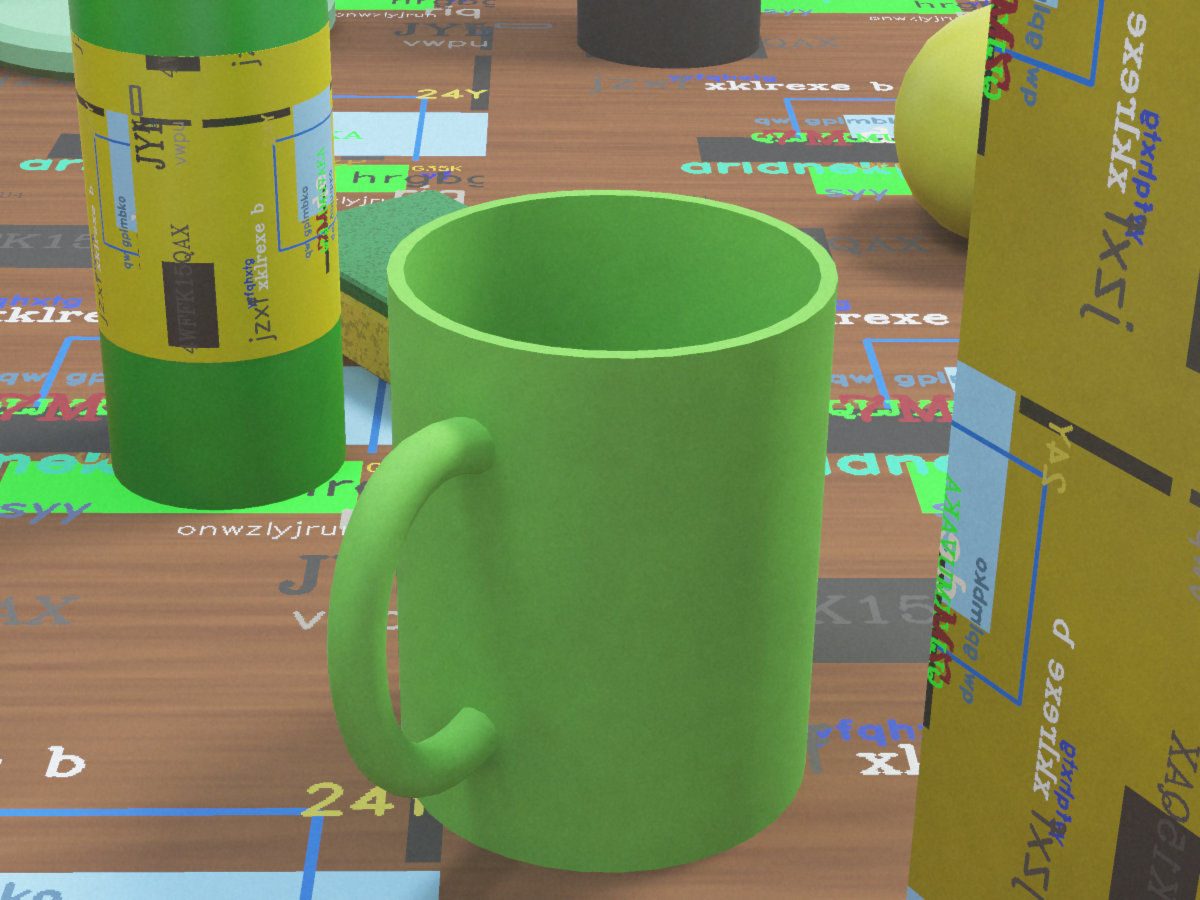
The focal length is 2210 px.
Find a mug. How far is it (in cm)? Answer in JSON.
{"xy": [593, 527], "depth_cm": 38.6}
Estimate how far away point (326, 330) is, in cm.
54.5
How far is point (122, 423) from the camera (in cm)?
54.7
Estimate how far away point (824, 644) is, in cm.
49.4
